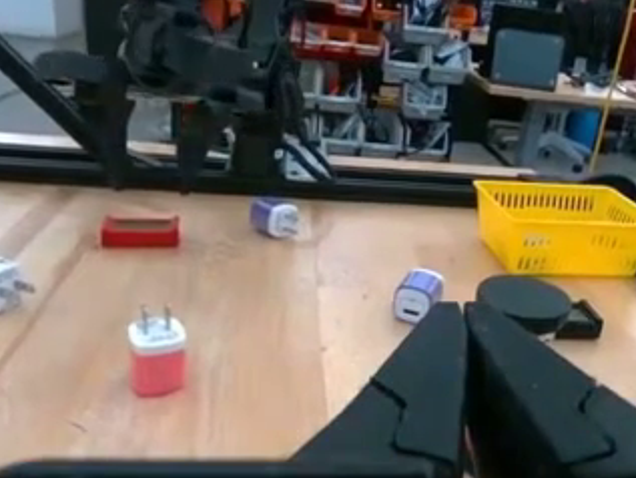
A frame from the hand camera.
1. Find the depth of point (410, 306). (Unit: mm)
476 mm
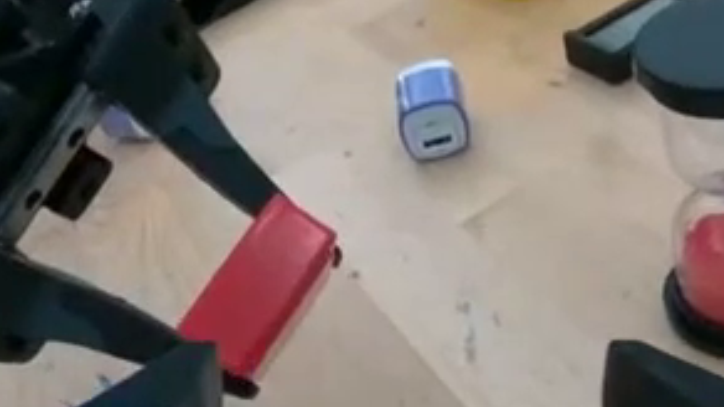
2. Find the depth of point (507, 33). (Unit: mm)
431 mm
